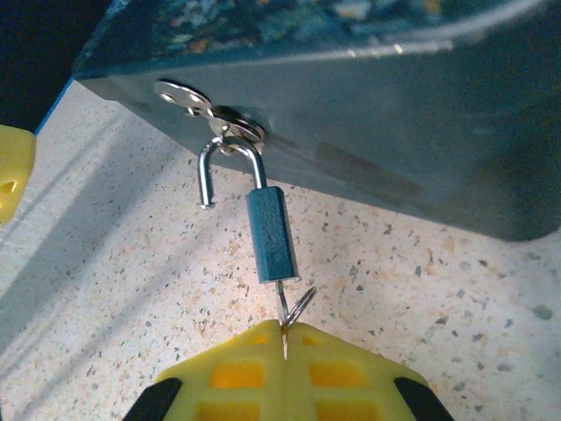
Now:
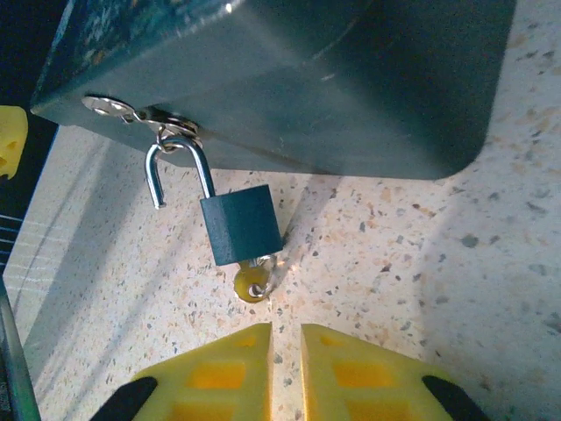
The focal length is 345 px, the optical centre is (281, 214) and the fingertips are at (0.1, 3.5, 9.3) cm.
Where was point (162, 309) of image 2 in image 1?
[167, 309]
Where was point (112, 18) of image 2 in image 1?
[222, 9]
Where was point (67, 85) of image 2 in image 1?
[142, 64]
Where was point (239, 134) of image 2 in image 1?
[310, 150]
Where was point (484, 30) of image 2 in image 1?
out of view
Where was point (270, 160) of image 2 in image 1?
[324, 181]
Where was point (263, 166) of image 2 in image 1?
[311, 184]
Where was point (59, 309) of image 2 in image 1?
[39, 283]
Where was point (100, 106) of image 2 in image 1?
[170, 93]
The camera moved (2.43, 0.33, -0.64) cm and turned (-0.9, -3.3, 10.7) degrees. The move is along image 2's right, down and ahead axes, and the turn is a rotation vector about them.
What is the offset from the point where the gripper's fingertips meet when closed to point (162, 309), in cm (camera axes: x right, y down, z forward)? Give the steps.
In image 1: (167, 309)
Lens distortion: small
Without the rotation = (167, 309) rotated by (0.9, 3.3, -10.7) degrees = (208, 319)
Parallax in x = 208 - 162 = 46 px
Pixels from centre = 208 - 281 = -73 px
Depth = (focal length · move right - pixels from centre · move ahead) / parallax = (345 · 2.43 - (-73) · (-0.64)) / 46 = (838.35 - 46.72) / 46 = 791.63 / 46 = 17.2 cm
Right of the camera = (x - centre x) · depth / focal length = (162 - 281) · 17.2 / 345 = -5.9 cm
Down from the camera = (y - centre y) · depth / focal length = (309 - 214) · 17.2 / 345 = 4.7 cm
From the fingertips = (right, down, depth) - fingertips = (-5.9, 4.7, 17.2) - (0.1, 3.5, 9.3) = (-6.0, 1.2, 7.9) cm
Is that point where the fingertips would close? no
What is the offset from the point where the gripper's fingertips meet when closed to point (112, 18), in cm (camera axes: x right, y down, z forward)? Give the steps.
In image 1: (222, 9)
Lens distortion: small
Without the rotation = (222, 9) rotated by (0.9, 3.3, -10.7) degrees = (204, 17)
Parallax in x = 204 - 112 = 92 px
Pixels from centre = 204 - 281 = -77 px
Depth = (focal length · move right - pixels from centre · move ahead) / parallax = (345 · 2.43 - (-77) · (-0.64)) / 92 = (838.35 - 49.28) / 92 = 789.07 / 92 = 8.6 cm
Right of the camera = (x - centre x) · depth / focal length = (112 - 281) · 8.6 / 345 = -4.2 cm
Down from the camera = (y - centre y) · depth / focal length = (18 - 214) · 8.6 / 345 = -4.9 cm
From the fingertips = (right, down, depth) - fingertips = (-4.2, -4.9, 8.6) - (0.1, 3.5, 9.3) = (-4.3, -8.4, -0.7) cm
Is that point where the fingertips would close? no
